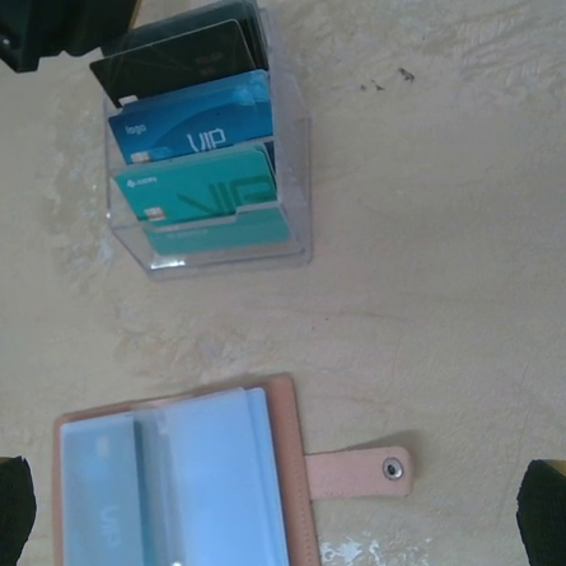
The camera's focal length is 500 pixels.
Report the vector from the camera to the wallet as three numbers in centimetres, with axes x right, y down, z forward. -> (-4.5, 10.3, 26.9)
